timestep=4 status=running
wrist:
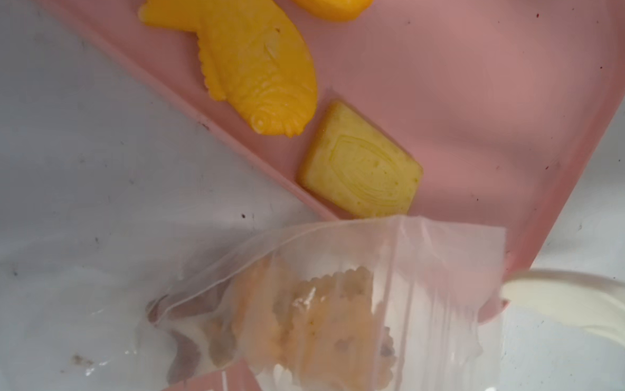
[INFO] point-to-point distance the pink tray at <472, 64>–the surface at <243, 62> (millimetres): 122
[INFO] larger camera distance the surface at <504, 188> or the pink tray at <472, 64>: surface at <504, 188>
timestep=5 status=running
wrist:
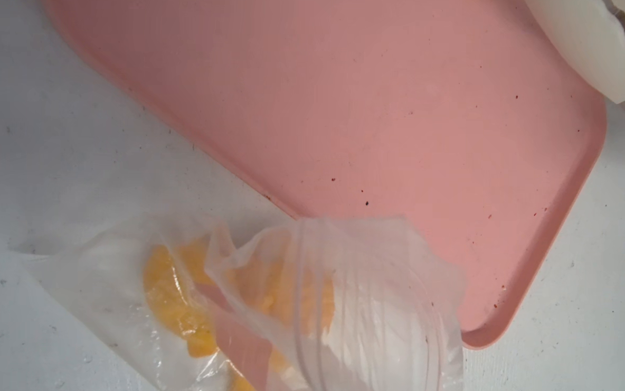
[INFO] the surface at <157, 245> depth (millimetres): 162
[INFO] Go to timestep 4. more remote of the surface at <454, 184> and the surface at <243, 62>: surface at <454, 184>
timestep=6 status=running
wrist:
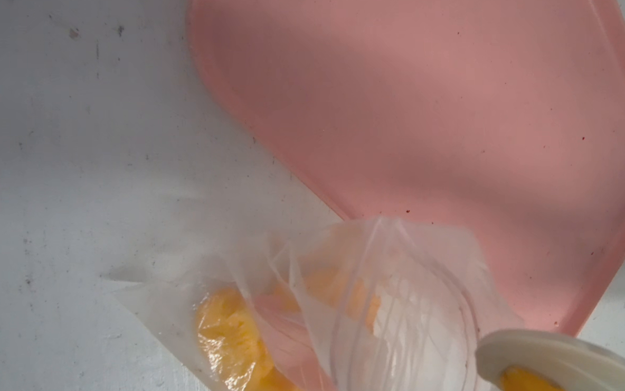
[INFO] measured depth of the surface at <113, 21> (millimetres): 165
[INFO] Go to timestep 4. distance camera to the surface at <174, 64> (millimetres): 132
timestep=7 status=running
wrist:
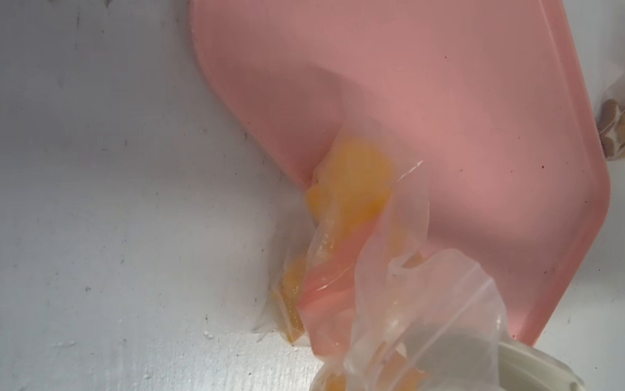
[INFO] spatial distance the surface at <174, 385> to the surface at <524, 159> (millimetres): 264
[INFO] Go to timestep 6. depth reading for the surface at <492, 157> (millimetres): 215
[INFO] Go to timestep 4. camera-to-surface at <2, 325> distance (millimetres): 128
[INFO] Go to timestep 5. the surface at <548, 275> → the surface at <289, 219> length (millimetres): 239
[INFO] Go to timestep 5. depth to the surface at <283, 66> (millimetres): 187
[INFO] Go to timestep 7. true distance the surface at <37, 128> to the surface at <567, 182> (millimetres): 345
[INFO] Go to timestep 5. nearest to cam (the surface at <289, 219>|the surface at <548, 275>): surface at <289, 219>
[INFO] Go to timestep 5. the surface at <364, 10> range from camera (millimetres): 199
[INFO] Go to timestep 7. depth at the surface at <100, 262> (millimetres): 154
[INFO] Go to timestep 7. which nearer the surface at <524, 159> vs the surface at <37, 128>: surface at <37, 128>
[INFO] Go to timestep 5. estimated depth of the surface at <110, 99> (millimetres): 167
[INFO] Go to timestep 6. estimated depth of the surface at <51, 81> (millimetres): 161
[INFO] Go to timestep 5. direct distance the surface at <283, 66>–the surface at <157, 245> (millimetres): 98
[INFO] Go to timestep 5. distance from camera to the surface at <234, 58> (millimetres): 180
